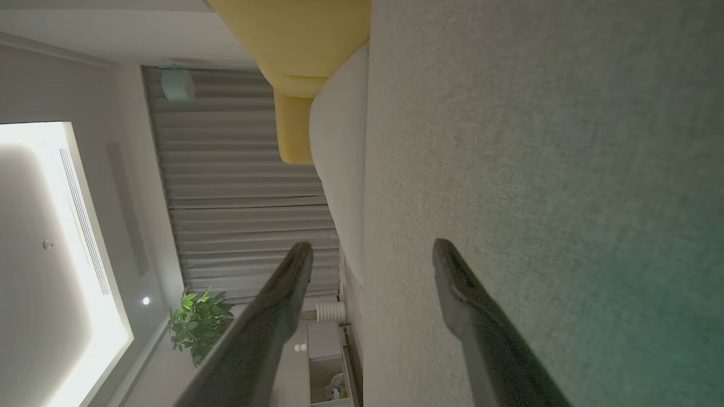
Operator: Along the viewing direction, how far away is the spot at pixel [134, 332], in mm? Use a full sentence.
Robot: The distance between the lens and the spot at pixel [134, 332] is 3097 millimetres.
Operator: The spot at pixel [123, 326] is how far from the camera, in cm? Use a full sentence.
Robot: The spot at pixel [123, 326] appears at a camera distance of 298.2 centimetres.
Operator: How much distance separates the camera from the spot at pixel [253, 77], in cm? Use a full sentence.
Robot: The spot at pixel [253, 77] lies at roughly 334.1 centimetres from the camera.
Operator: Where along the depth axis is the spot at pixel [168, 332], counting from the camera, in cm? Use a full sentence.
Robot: The spot at pixel [168, 332] lies at roughly 348.0 centimetres from the camera.
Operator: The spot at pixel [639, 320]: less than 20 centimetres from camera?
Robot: yes
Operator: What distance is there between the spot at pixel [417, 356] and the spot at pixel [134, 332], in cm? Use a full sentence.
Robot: The spot at pixel [134, 332] lies at a distance from the spot at pixel [417, 356] of about 401.6 centimetres.
